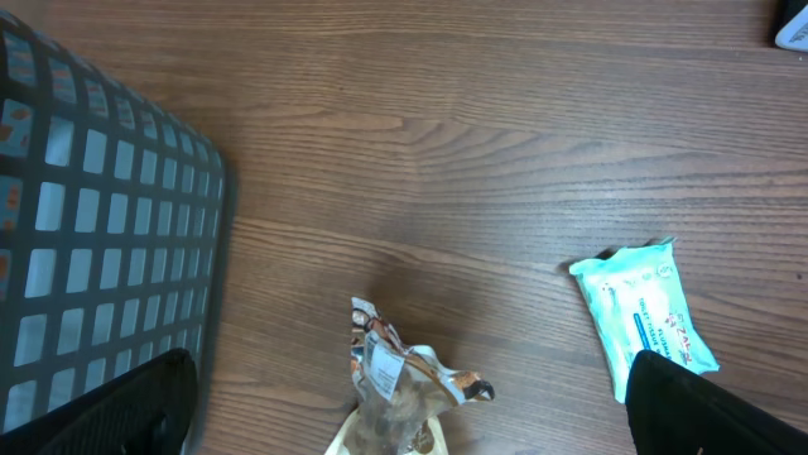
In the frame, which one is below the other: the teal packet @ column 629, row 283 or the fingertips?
The fingertips

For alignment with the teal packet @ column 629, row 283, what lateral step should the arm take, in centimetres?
17.8 centimetres to the right

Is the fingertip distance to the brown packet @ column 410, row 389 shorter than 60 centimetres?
Yes

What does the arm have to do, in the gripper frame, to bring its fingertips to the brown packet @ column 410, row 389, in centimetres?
0.4 centimetres to the right, then 17.5 centimetres down, then 15.5 centimetres forward

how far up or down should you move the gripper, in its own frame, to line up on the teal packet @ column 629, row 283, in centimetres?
11.0 centimetres down

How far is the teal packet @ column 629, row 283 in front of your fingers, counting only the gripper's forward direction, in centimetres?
20.2 centimetres

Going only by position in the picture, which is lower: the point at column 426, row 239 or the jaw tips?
The jaw tips

